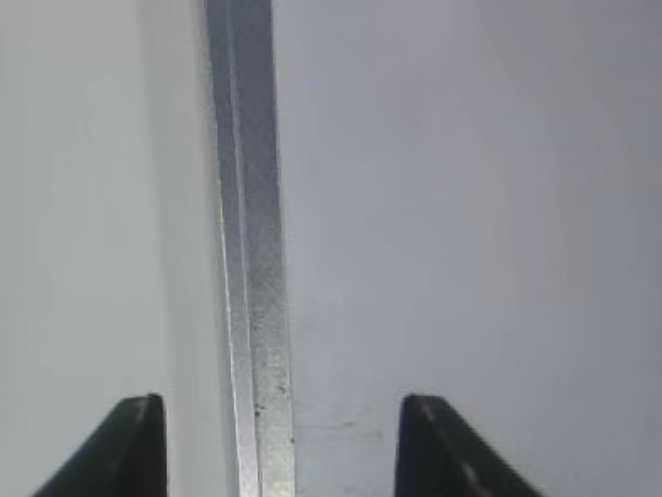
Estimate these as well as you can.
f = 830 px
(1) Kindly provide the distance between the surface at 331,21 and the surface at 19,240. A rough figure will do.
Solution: 0.10 m.
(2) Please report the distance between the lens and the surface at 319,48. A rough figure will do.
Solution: 0.22 m.
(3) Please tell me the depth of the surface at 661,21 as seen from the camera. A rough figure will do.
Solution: 0.23 m.
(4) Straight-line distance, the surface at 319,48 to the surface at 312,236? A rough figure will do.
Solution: 0.05 m.
